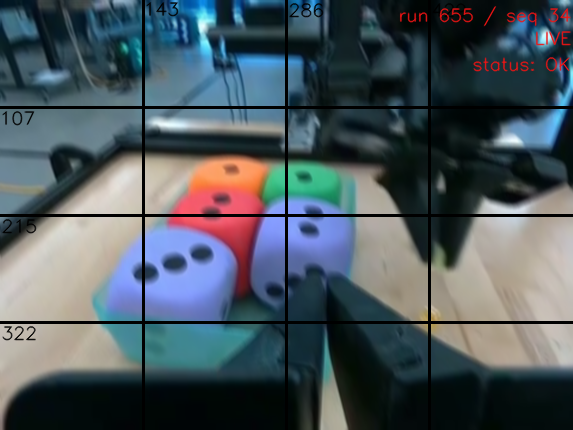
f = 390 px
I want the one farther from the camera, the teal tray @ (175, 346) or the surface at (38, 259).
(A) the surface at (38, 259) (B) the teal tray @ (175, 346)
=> A
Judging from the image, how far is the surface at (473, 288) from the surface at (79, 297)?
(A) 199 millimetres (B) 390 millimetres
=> B
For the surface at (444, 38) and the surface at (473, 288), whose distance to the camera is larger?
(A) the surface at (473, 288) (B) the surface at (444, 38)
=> A
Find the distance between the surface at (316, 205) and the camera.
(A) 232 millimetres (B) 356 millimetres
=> B
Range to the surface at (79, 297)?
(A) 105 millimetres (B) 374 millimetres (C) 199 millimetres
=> B
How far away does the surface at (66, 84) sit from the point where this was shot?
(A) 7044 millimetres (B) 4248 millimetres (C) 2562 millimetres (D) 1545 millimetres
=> B
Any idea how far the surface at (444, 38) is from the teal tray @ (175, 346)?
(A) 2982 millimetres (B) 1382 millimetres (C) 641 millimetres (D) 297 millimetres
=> D
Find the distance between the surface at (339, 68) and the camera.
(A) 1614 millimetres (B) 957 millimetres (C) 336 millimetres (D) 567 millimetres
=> D
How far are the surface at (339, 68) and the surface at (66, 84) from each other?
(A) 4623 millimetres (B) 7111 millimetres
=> A
